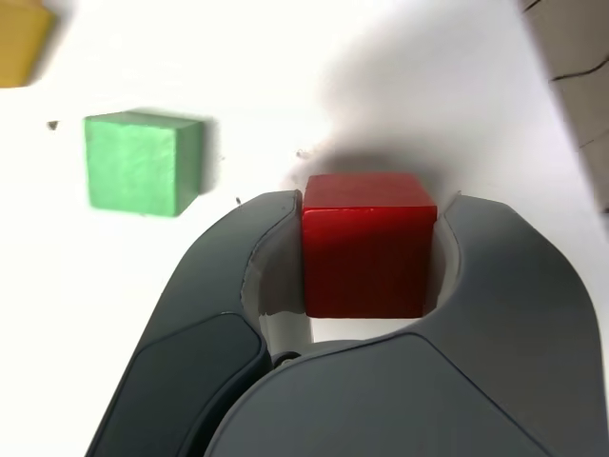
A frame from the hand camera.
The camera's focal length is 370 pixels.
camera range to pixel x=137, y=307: 22 centimetres
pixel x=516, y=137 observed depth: 19 centimetres
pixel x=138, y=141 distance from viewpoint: 15 centimetres
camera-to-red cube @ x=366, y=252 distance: 11 centimetres
